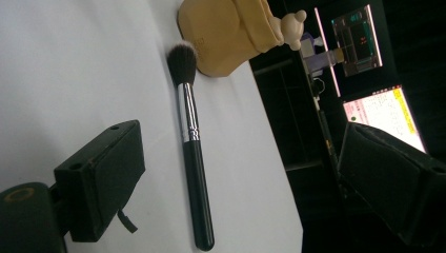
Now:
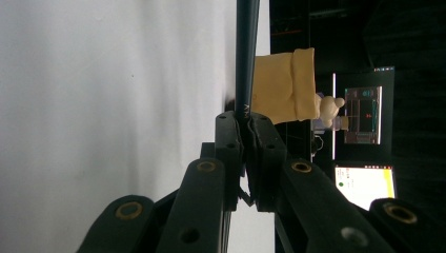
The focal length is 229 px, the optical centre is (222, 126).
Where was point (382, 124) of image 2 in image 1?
[379, 45]
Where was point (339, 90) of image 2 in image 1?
[325, 24]
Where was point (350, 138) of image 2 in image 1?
[350, 70]
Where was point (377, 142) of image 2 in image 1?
[379, 65]
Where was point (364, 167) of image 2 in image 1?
[372, 94]
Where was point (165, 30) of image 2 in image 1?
out of view
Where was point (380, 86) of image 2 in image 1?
[367, 5]
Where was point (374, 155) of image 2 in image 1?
[380, 79]
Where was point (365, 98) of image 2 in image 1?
[355, 23]
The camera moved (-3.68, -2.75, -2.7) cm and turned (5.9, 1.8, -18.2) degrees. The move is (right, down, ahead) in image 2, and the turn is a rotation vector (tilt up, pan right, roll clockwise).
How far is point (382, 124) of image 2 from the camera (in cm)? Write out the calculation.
Match in image 1: (379, 45)
Lens distortion: small
Corrected for the turn = (379, 45) rotated by (-5.9, -1.8, 18.2) degrees = (379, 121)
Shift in x = 379 - 382 = -3 px, too small to triangulate
Depth by eye ≈ 163.9 cm
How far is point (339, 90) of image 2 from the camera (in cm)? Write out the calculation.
Match in image 1: (325, 24)
Lens distortion: small
Corrected for the turn = (325, 24) rotated by (-5.9, -1.8, 18.2) degrees = (335, 86)
Shift in x = 335 - 339 = -4 px, too small to triangulate
Depth by eye ≈ 168.0 cm
